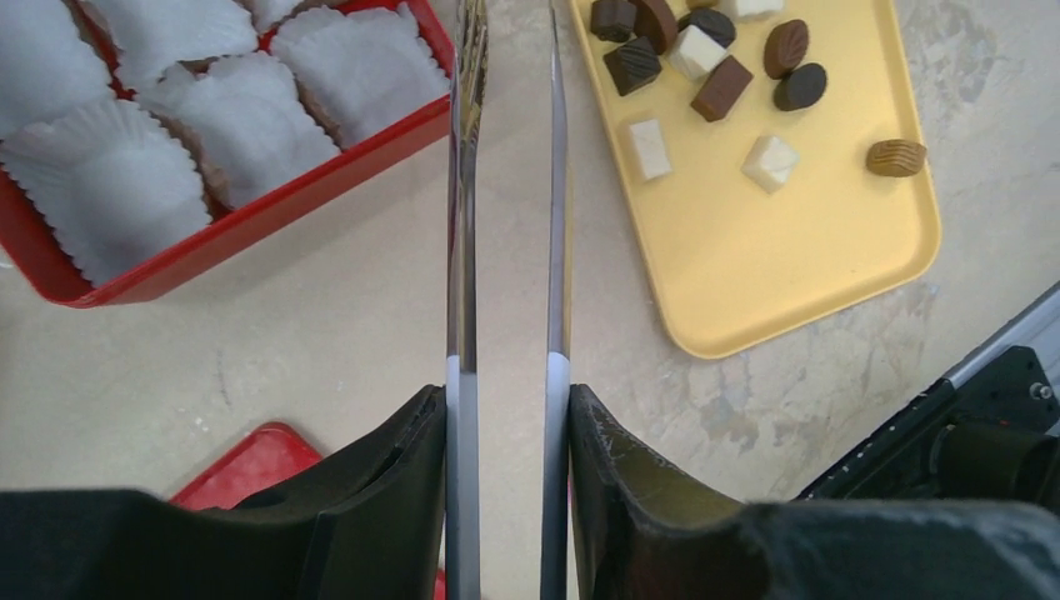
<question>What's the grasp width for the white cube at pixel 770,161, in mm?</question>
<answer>28 mm</answer>
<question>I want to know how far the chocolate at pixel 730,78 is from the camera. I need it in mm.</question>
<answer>323 mm</answer>
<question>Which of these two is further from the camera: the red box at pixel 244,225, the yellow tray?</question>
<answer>the yellow tray</answer>
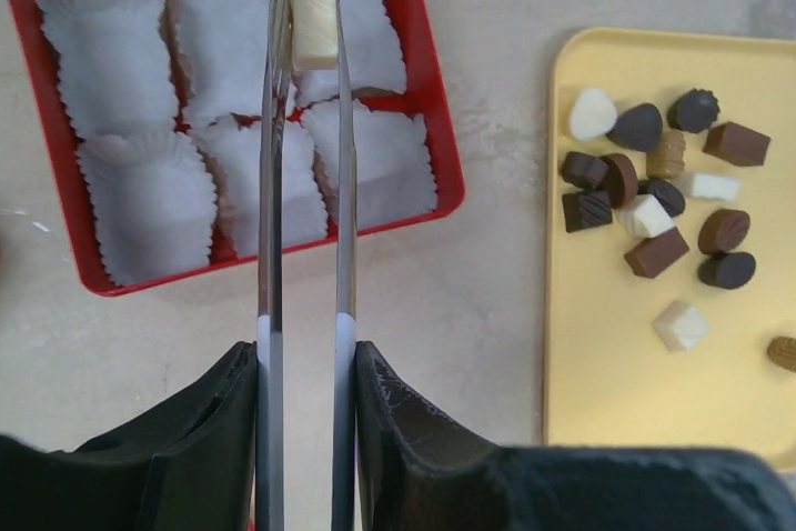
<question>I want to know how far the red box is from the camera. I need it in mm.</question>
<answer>276 mm</answer>
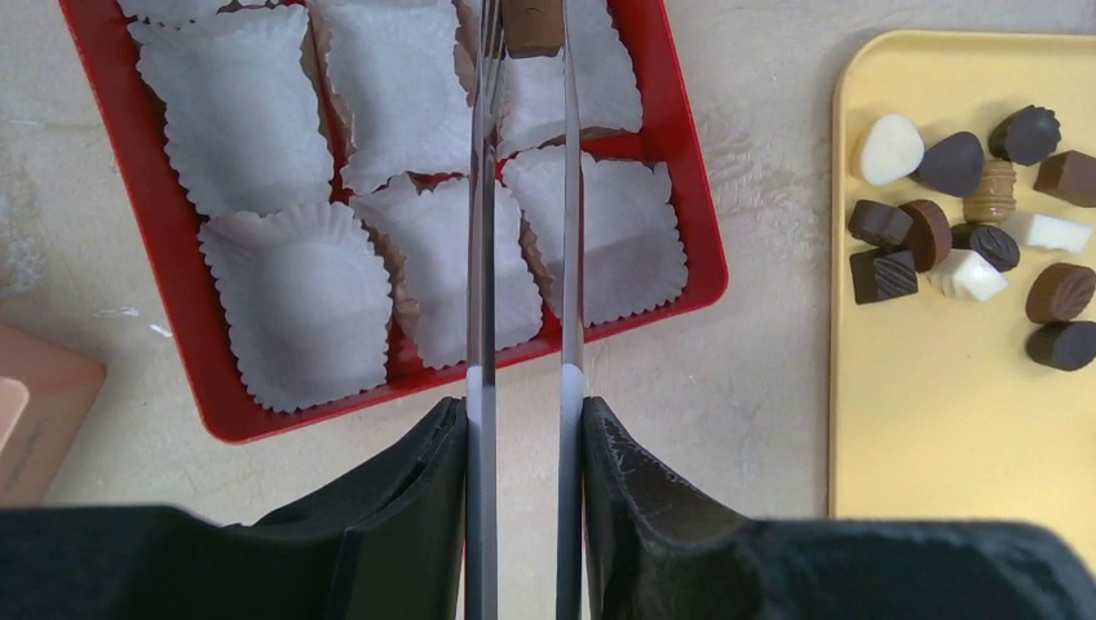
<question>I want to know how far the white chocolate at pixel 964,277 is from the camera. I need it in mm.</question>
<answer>268 mm</answer>
